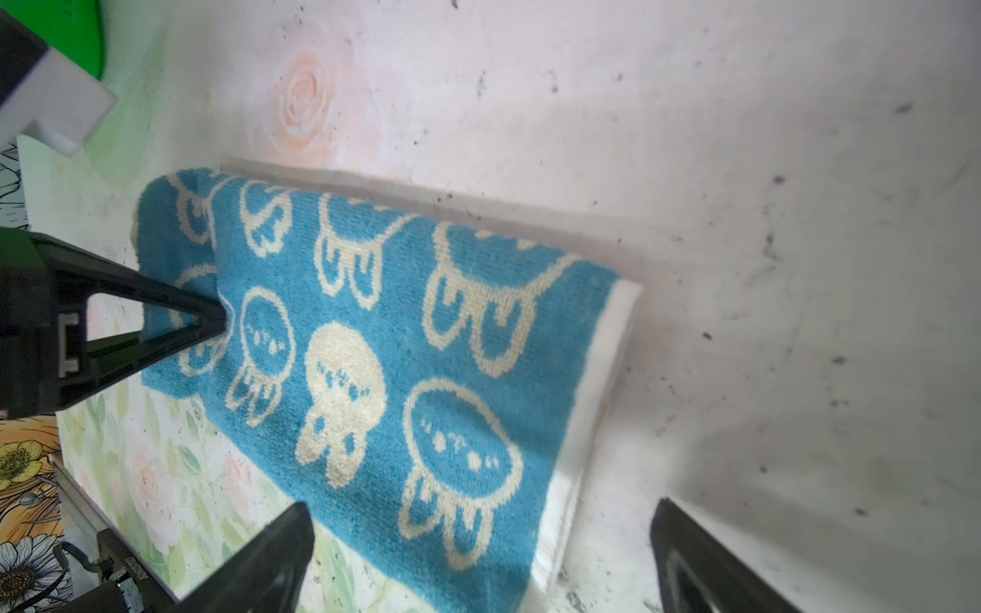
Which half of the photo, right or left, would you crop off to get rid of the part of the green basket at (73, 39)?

left

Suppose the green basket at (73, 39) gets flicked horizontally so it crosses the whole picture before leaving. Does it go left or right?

right

